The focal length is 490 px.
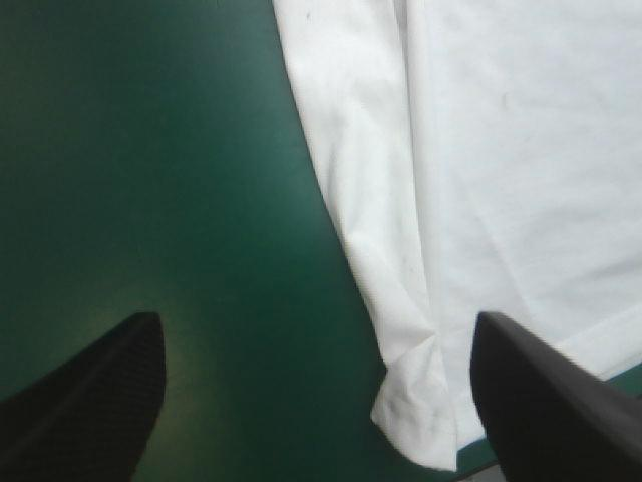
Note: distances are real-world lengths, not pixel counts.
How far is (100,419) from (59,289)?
18.8cm

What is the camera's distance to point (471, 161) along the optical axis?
24.8 centimetres

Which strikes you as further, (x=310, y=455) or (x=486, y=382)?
(x=310, y=455)

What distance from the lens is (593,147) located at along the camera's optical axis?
9.75 inches

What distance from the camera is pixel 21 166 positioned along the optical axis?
0.836 feet

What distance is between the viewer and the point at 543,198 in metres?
0.248

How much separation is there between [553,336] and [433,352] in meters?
0.062

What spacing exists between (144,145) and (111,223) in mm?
43

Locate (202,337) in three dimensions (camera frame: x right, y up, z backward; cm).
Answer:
(-5.7, -6.1, -24.9)

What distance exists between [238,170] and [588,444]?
0.204m

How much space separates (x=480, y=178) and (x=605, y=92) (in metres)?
0.074

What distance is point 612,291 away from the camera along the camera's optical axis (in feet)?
0.801

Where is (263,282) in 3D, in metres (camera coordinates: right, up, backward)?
(-0.027, -0.033, -0.249)

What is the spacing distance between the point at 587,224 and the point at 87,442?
0.784ft

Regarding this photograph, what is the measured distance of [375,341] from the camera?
0.245 metres

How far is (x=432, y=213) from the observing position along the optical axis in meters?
0.245

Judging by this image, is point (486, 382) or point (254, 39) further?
point (254, 39)

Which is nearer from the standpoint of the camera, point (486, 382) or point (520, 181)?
point (486, 382)

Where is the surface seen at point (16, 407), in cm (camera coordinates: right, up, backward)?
(-4.6, -2.9, -7.7)

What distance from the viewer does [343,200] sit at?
0.244 metres

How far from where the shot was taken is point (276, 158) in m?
0.251
